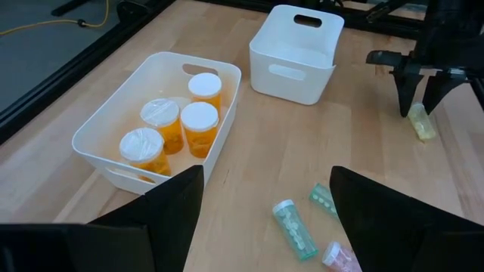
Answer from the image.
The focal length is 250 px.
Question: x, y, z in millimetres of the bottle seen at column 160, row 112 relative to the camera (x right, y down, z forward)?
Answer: [-100, -32, 294]

